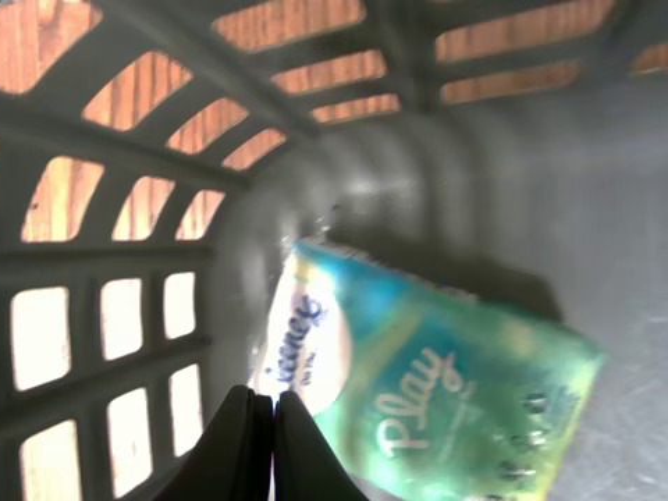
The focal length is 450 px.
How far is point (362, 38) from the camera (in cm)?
7.7
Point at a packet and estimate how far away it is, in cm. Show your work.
Position in the image: (440, 380)
Edge pixels: (267, 335), (568, 443)
Span in pixels = sqrt((568 - 267)**2 + (443 - 335)**2) = 320 px
Physical span ~ 7.3 cm
Depth = focal length * physical span / span in pixels = 450 * 7.3 / 320 = 10.3 cm
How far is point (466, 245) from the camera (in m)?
0.125
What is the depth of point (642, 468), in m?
0.113
